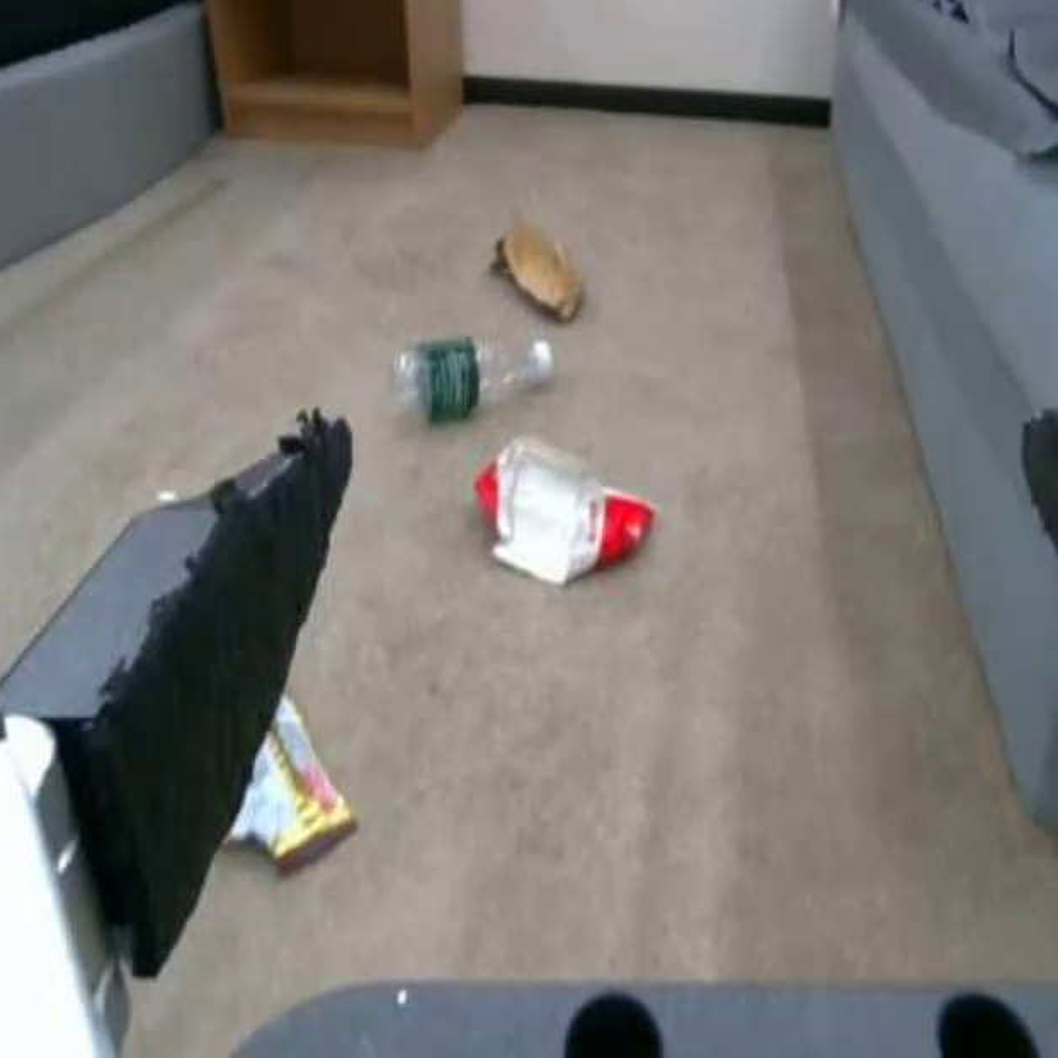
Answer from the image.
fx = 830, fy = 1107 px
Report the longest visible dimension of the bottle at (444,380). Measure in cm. about 17.3 centimeters
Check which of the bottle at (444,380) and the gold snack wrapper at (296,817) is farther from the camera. the bottle
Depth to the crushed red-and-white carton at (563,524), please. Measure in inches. about 28.4 inches
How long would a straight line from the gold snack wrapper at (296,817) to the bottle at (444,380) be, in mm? about 412 millimeters
